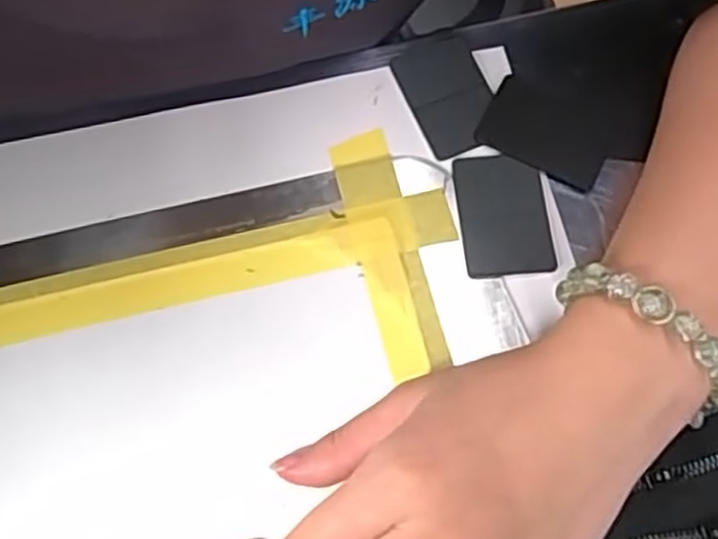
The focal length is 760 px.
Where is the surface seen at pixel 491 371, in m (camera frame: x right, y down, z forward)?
(0.042, 0.032, 0.241)

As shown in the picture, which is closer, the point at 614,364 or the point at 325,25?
the point at 614,364

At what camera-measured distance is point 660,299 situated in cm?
23.5

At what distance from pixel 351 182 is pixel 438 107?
0.165 ft

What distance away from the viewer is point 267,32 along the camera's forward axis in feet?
0.976

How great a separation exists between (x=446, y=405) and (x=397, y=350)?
5.2cm

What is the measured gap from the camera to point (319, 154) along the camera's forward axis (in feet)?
1.061

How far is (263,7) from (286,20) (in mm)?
14

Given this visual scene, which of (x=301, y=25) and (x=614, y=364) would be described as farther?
(x=301, y=25)

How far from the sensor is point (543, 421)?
231 millimetres

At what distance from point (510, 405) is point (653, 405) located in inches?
1.78

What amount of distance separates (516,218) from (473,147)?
0.115ft

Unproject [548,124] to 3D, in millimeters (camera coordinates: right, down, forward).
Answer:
(82, -63, 331)

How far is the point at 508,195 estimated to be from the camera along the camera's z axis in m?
0.310

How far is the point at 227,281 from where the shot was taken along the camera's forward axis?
301 mm

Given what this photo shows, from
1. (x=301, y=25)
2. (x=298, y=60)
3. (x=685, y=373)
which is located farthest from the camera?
(x=298, y=60)

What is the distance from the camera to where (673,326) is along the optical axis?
235mm

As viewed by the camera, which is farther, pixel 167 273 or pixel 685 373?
pixel 167 273

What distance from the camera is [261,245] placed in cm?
30.4

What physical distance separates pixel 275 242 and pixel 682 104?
0.165 meters

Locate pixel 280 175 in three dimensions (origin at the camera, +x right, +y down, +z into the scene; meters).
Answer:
(-0.033, -0.040, 0.322)

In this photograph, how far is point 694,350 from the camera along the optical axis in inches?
9.32

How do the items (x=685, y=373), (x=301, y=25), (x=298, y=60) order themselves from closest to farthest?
1. (x=685, y=373)
2. (x=301, y=25)
3. (x=298, y=60)
